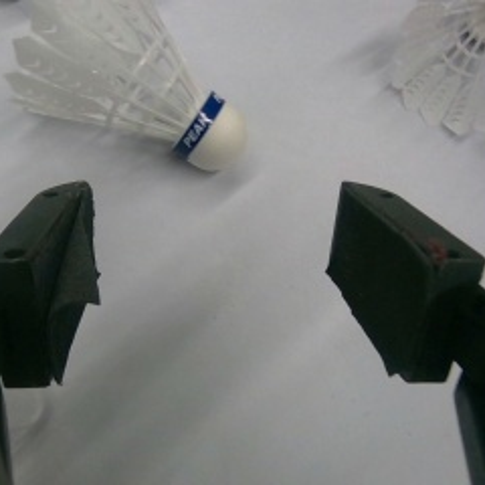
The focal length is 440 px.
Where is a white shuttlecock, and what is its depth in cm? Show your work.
Pixel: (104, 75)
Edges: (31, 36), (225, 101)
Size in pixels = √((225 - 31)² + (101 - 36)²) = 205 px
Real size ≈ 6.5 cm
Distance = focal length · real size / size in pixels = 440 · 6.5 / 205 = 14.0 cm
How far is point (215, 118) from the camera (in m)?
0.150
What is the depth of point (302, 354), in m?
0.153
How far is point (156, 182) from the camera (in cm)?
16.7
